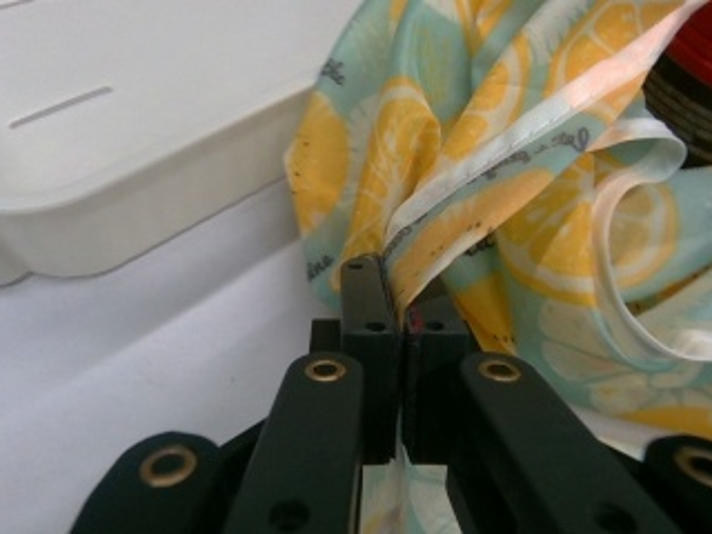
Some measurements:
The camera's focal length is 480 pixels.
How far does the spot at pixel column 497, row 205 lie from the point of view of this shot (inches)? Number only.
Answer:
3.3
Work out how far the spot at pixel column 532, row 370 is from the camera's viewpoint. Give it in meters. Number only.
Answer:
0.071
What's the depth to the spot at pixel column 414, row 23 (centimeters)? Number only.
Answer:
9.4
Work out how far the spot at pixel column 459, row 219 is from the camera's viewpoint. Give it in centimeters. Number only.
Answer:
8.6
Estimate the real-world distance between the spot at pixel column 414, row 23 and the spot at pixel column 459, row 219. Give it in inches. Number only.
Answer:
1.6
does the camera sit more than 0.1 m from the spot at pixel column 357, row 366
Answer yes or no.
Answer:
No
